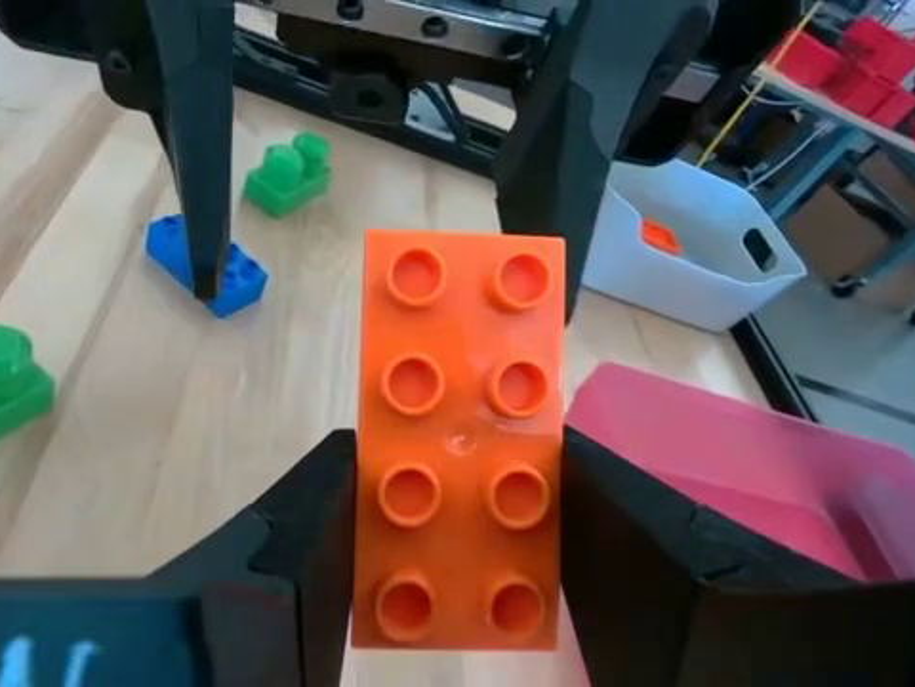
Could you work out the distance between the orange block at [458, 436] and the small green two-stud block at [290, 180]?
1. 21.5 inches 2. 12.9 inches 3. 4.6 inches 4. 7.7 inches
2

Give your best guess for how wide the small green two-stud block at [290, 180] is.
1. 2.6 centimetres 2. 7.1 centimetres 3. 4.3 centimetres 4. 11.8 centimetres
3

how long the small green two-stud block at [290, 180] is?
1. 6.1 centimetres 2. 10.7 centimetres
1

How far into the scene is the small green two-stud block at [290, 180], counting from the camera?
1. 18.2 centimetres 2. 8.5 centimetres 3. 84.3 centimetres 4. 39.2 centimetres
4

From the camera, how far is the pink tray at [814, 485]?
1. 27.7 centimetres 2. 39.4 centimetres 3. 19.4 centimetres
2

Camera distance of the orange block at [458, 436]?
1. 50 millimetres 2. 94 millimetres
2

